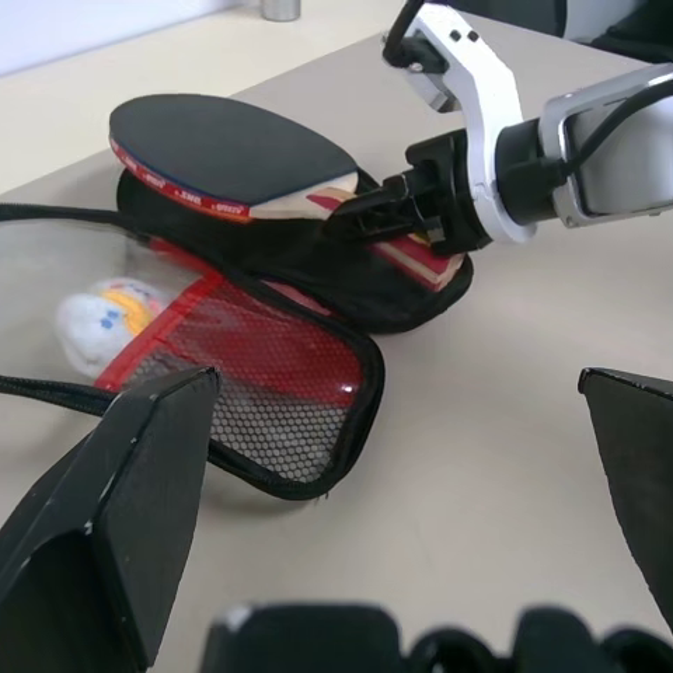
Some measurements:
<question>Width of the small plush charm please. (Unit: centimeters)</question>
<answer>approximately 5.2 centimetres</answer>
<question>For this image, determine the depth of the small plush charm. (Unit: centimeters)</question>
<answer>approximately 25.9 centimetres</answer>
